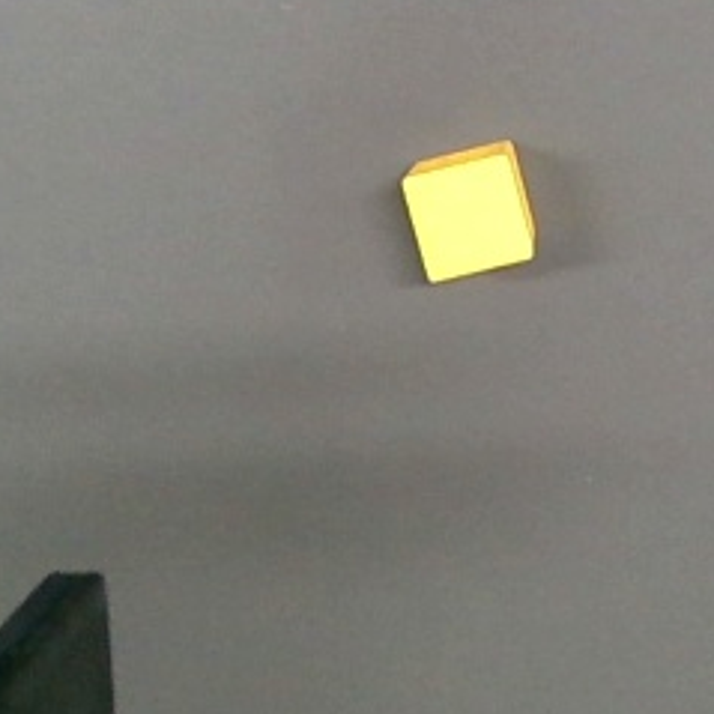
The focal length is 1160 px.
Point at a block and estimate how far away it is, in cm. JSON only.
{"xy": [470, 213], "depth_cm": 52.2}
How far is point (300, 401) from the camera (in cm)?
59.5
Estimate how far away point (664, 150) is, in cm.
56.6
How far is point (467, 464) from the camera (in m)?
0.597
